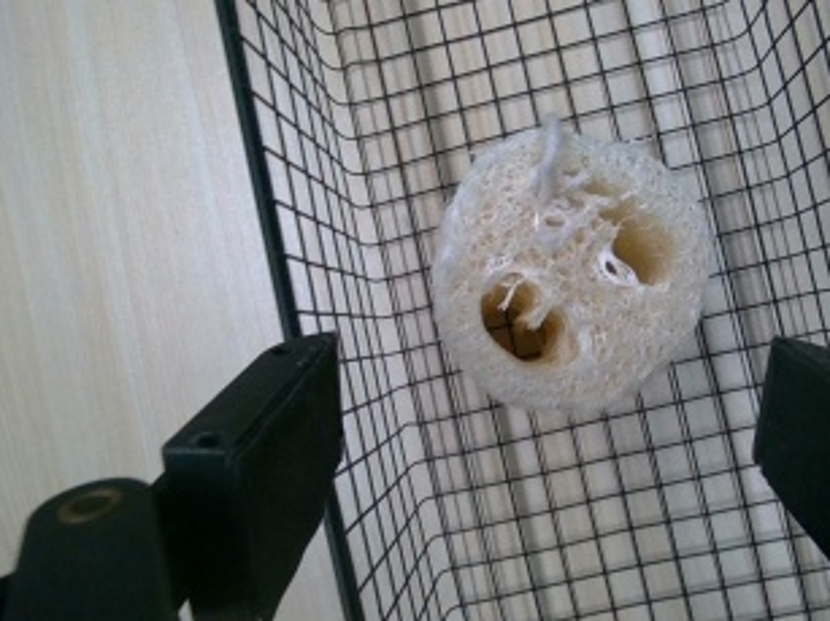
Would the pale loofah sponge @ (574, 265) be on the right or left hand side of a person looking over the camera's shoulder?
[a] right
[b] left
[a]

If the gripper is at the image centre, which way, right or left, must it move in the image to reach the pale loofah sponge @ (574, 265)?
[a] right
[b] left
[a]

